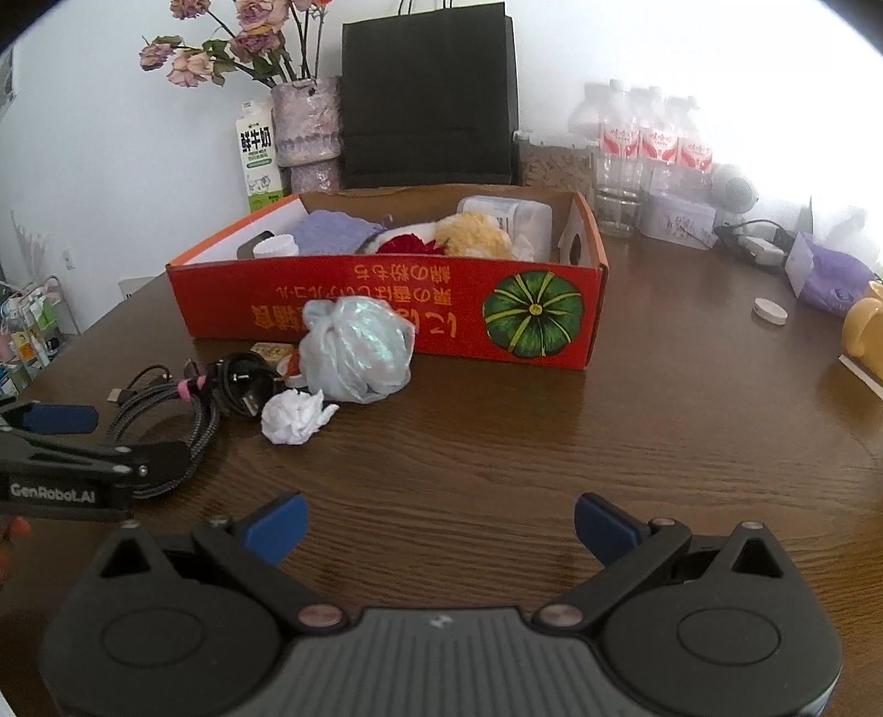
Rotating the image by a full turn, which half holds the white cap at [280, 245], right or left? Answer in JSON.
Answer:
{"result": "left"}
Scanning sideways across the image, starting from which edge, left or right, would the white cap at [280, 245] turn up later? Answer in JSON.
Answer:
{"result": "right"}
